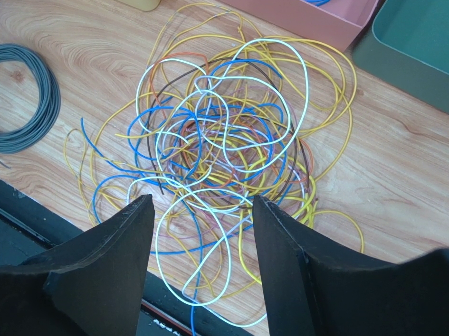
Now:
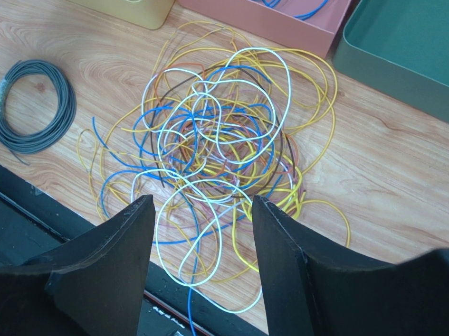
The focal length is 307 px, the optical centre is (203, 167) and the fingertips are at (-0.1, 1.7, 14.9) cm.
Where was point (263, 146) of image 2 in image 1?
[275, 153]
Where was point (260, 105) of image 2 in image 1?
[270, 104]
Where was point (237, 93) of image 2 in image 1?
[245, 89]
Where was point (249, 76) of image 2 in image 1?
[258, 71]
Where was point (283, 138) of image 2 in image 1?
[297, 144]
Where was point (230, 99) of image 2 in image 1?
[237, 96]
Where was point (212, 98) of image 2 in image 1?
[217, 95]
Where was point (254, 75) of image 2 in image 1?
[264, 69]
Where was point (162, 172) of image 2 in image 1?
[161, 179]
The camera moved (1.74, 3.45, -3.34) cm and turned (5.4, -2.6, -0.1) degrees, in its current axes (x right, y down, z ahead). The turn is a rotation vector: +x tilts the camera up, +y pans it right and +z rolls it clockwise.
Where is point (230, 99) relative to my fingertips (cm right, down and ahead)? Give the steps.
In image 1: (237, 96)
Lens distortion: small
Without the rotation = (237, 96) rotated by (-5.4, 2.6, 0.1) degrees = (251, 126)
Disparity in y = 126 − 99 = 27 px
Pixels from centre = 126 − 167 = -41 px
Depth = (focal length × move down − pixels from centre × move ahead) / disparity = (307 × 3.45 − (-41) × (-3.34)) / 27 = (1059.15 − 136.94) / 27 = 922.21 / 27 = 34.2 cm
Right of the camera = (x − centre x) × depth / focal length = (230 − 203) × 34.2 / 307 = 3.0 cm
Down from the camera = (y − centre y) × depth / focal length = (99 − 167) × 34.2 / 307 = -7.6 cm
From the fingertips = (right, down, depth) − fingertips = (3.0, -7.6, 34.2) − (-0.1, 1.7, 14.9) = (3.1, -9.3, 19.3) cm
Is that point where the fingertips would close? no
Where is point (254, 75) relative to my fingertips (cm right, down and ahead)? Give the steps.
In image 1: (264, 69)
Lens distortion: small
Without the rotation = (264, 69) rotated by (-5.4, 2.6, 0.1) degrees = (277, 99)
Disparity in y = 99 − 75 = 24 px
Pixels from centre = 99 − 167 = -68 px
Depth = (focal length × move down − pixels from centre × move ahead) / disparity = (307 × 3.45 − (-68) × (-3.34)) / 24 = (1059.15 − 227.12) / 24 = 832.03 / 24 = 34.7 cm
Right of the camera = (x − centre x) × depth / focal length = (254 − 203) × 34.7 / 307 = 5.8 cm
Down from the camera = (y − centre y) × depth / focal length = (75 − 167) × 34.7 / 307 = -10.4 cm
From the fingertips = (right, down, depth) − fingertips = (5.8, -10.4, 34.7) − (-0.1, 1.7, 14.9) = (5.9, -12.1, 19.8) cm
Is that point where the fingertips would close? no
